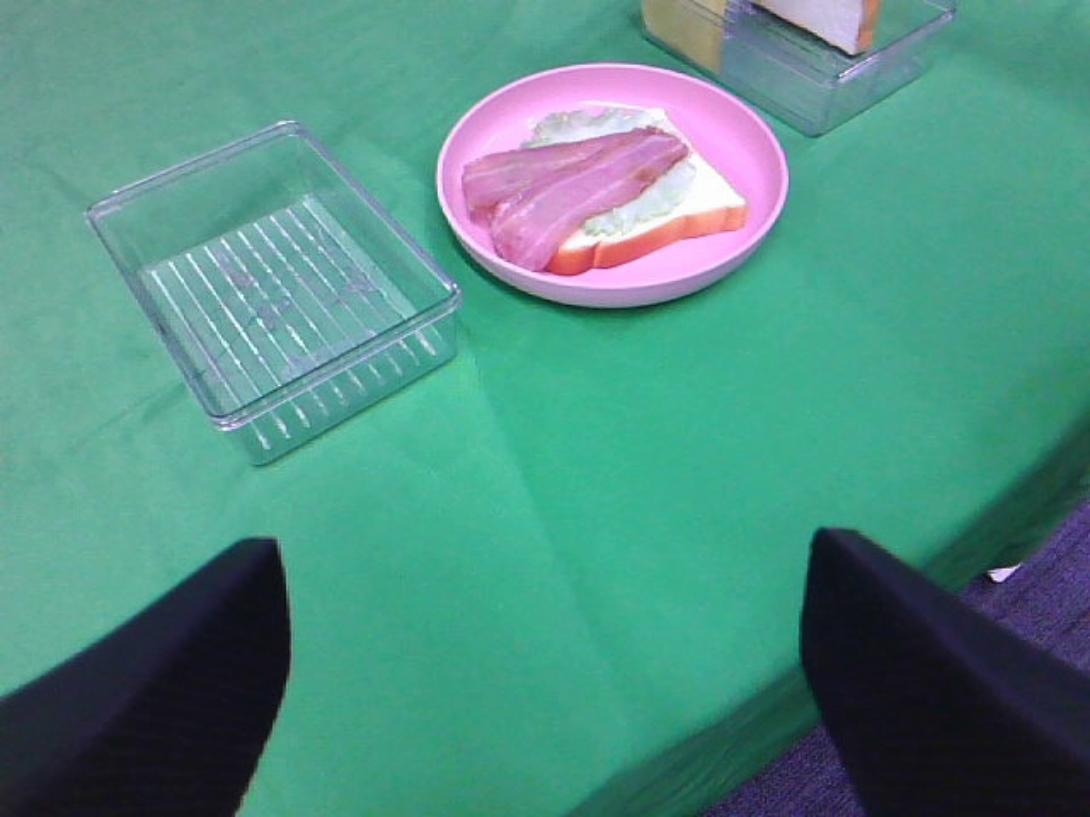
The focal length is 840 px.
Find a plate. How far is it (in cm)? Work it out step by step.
Location: (728, 135)
Edges: (438, 185), (787, 185)
Apparent size = 787 - 438 = 349 px
Real size ≈ 20.7 cm
Distance from the camera = focal length * real size / apparent size = 840 * 20.7 / 349 = 49.8 cm
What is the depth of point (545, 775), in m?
0.331
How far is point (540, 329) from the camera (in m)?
0.472
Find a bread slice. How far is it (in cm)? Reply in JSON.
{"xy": [709, 208], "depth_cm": 49.6}
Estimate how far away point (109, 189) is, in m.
0.561
